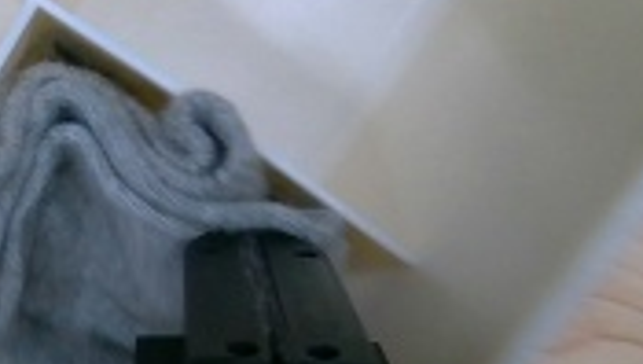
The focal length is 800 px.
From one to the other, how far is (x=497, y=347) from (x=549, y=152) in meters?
0.028

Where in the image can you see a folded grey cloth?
[67,222]

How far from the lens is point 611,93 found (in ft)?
0.313

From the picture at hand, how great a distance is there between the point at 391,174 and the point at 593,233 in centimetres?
5.5

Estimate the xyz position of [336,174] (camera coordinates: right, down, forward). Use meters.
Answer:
(0.002, -0.001, 0.152)

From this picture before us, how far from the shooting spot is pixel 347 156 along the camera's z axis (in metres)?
0.152

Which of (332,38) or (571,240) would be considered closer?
(571,240)

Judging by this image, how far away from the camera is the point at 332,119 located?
0.152 metres

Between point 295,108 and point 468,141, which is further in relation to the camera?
point 295,108

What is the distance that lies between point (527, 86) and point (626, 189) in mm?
35

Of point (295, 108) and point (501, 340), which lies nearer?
point (501, 340)

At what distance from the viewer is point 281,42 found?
0.147 metres

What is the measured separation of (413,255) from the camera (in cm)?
10.1

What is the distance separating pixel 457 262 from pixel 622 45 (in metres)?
0.031

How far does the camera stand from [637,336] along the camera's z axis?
17.7 centimetres

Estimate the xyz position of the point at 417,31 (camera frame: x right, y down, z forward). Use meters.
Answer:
(0.016, -0.027, 0.153)

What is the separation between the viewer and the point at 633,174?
0.082 meters

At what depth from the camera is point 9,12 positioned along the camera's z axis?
134 millimetres
